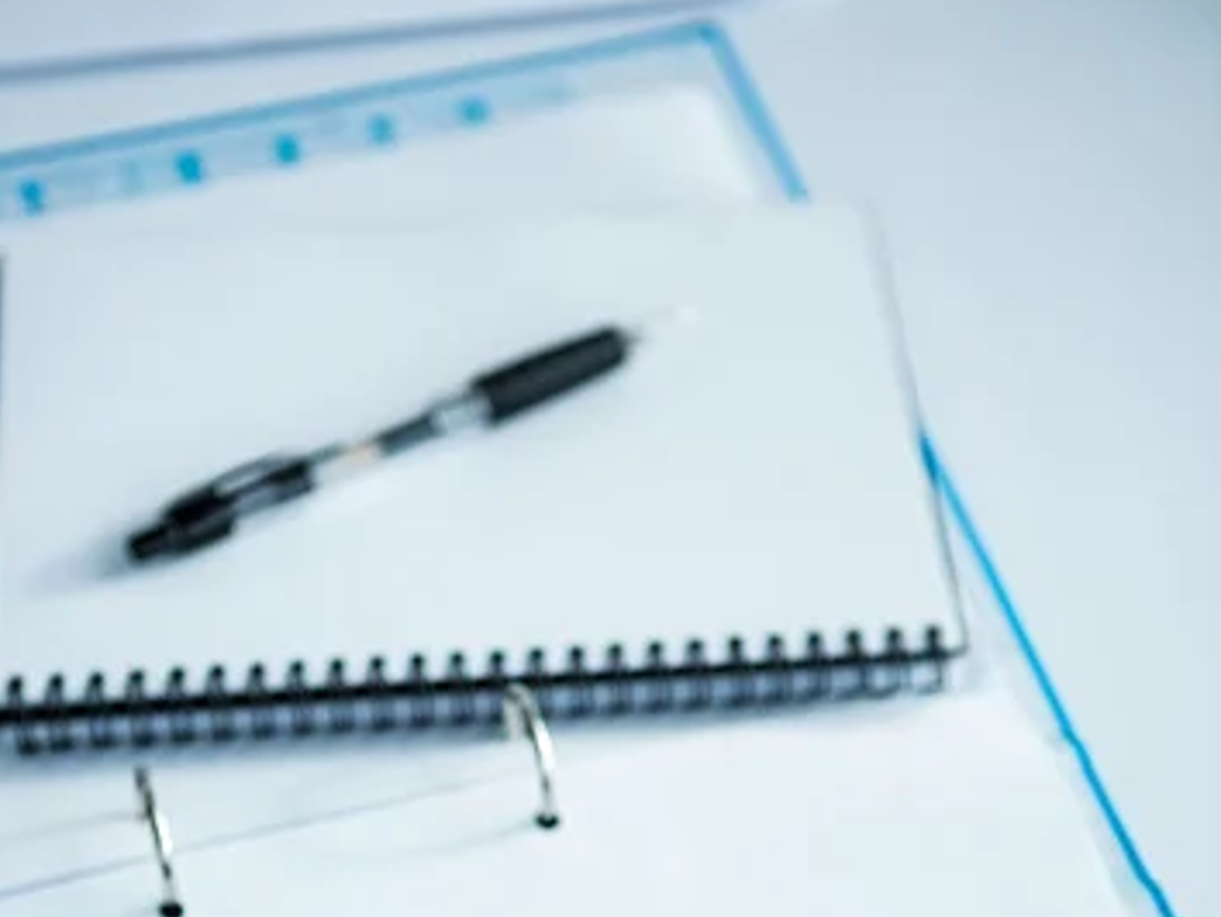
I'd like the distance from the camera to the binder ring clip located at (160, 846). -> around 68.2 cm
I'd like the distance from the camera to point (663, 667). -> around 71.2 cm
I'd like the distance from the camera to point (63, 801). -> around 70.4 cm
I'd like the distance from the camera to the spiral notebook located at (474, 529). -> around 73.1 cm
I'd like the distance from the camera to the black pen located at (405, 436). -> around 74.1 cm
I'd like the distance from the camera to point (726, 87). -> around 85.0 cm
